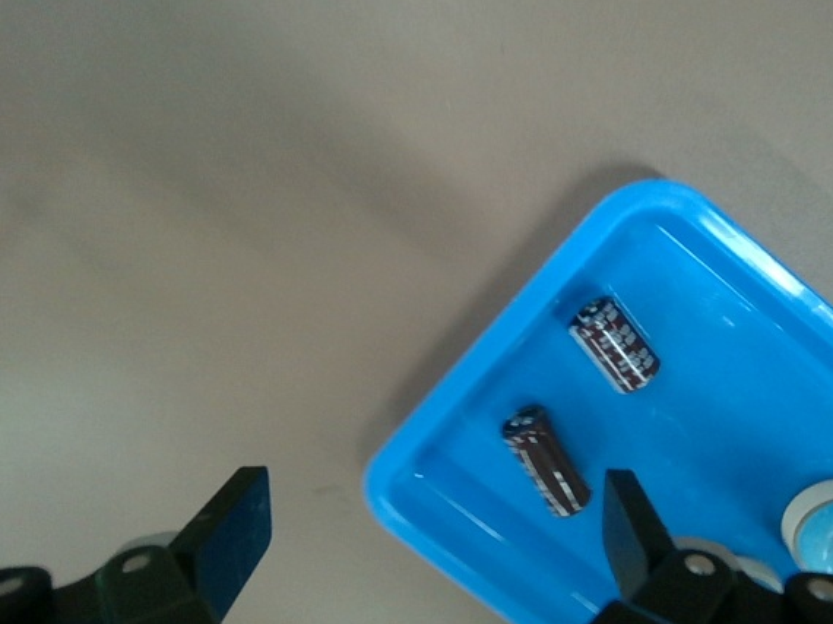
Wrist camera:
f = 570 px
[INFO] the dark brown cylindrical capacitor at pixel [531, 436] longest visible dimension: 7 centimeters.
